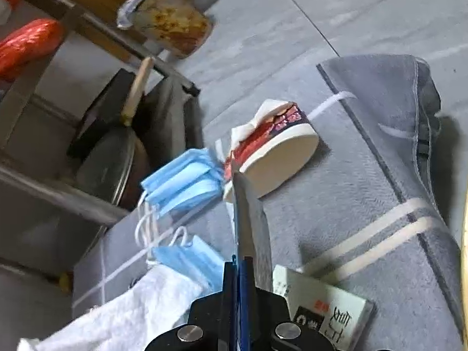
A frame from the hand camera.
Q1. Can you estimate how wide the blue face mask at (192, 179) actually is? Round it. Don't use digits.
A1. Five centimetres

